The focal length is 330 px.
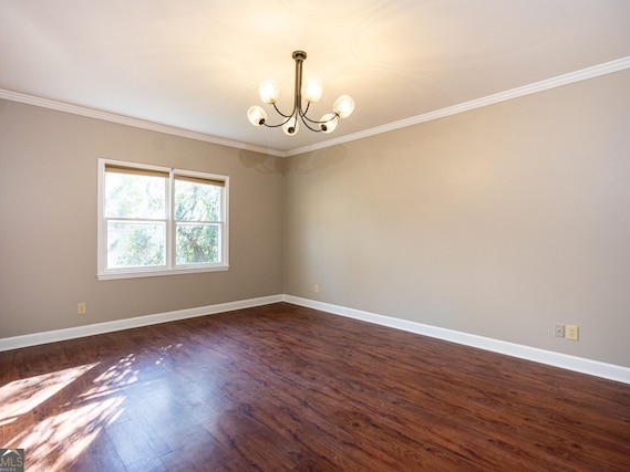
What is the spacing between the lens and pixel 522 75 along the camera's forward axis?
3.08 m

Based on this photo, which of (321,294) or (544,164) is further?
(321,294)

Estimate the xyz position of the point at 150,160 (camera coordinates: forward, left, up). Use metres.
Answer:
(4.38, 2.19, 1.00)

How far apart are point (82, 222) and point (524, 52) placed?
15.5 feet

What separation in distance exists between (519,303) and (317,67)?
9.84 feet

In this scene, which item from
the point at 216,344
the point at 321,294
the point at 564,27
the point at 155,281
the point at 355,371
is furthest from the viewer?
the point at 321,294

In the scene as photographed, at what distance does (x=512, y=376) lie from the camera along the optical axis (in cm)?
295

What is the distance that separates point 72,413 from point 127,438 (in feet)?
1.96

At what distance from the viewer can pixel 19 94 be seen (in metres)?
3.40

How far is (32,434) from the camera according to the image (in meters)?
2.01

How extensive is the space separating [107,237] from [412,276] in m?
3.83

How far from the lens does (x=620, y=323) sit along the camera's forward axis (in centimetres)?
287

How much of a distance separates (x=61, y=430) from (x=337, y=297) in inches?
143

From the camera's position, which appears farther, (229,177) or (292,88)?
(229,177)

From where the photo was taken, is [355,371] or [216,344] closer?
[355,371]

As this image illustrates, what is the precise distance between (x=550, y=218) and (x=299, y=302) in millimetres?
3795

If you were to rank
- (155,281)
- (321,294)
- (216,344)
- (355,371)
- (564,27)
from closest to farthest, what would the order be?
1. (564,27)
2. (355,371)
3. (216,344)
4. (155,281)
5. (321,294)

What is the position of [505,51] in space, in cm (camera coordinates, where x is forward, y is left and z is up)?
(267, -150, 146)

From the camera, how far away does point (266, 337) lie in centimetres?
396

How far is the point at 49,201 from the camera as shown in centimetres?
364

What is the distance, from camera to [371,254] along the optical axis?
4687mm

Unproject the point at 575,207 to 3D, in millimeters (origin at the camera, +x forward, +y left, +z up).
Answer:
(3081, -2359, 261)

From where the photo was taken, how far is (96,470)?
1.72m
